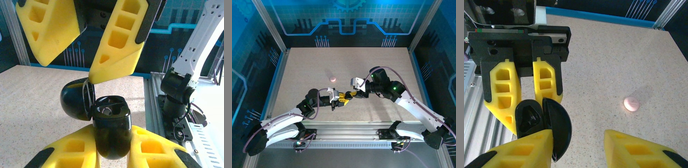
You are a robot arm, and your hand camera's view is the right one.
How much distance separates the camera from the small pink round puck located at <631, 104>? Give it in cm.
41.5 centimetres.

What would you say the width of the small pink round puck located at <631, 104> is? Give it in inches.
1.9 inches.

